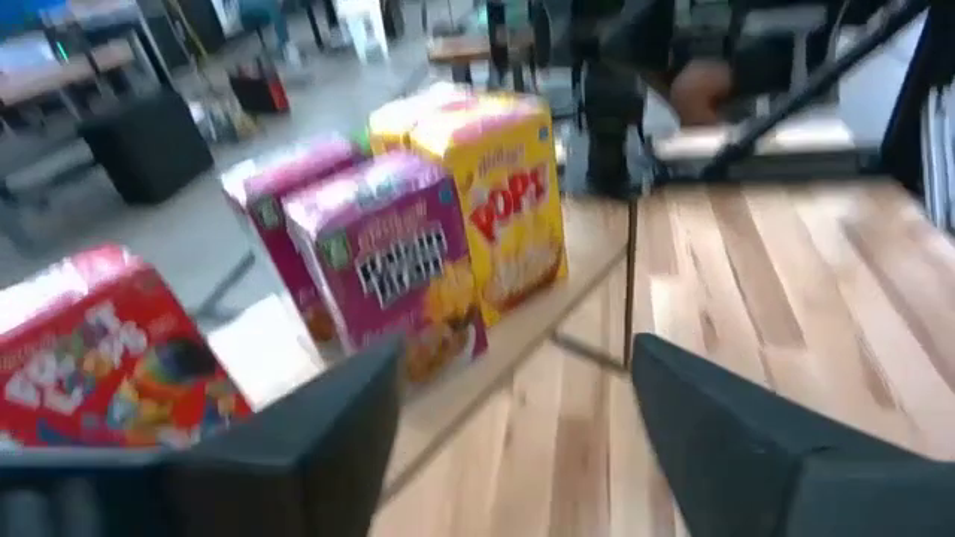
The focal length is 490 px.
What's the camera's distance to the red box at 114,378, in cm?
Around 20.3 cm
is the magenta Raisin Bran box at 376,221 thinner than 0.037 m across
No
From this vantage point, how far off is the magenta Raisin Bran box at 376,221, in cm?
Around 21.3 cm
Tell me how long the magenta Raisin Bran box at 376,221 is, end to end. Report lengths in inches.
Around 4.8 in
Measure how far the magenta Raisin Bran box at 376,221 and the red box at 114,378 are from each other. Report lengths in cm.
Around 12.9 cm
